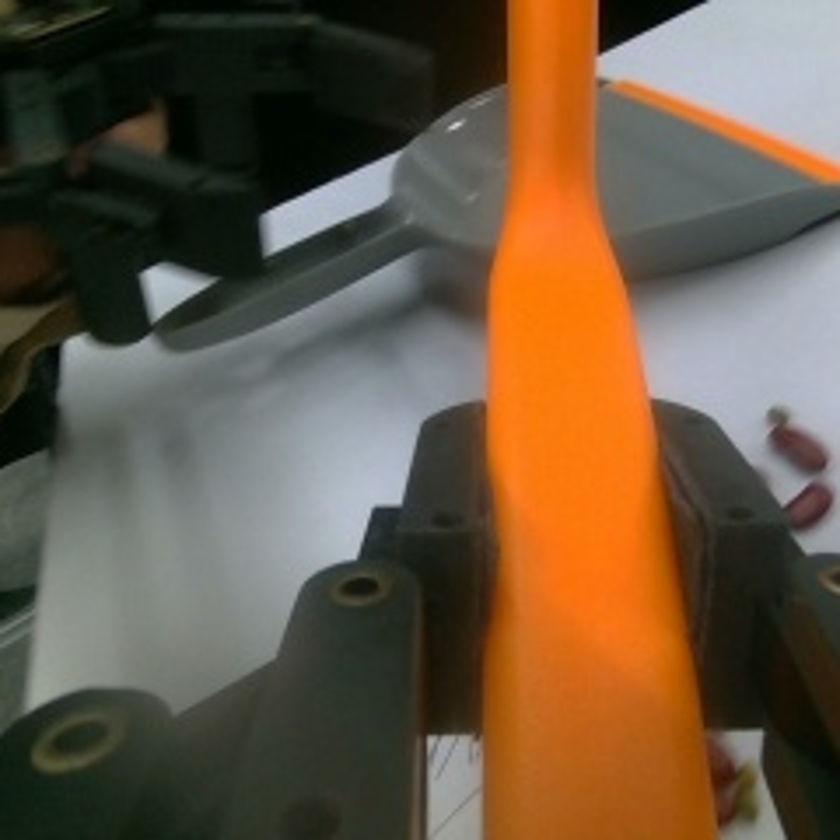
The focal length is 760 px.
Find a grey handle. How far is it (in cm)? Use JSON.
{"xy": [323, 264], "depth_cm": 28.7}
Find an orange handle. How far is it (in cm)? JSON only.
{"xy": [593, 726], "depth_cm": 6.7}
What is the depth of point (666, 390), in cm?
23.2
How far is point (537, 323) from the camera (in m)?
0.091
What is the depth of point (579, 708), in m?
0.069
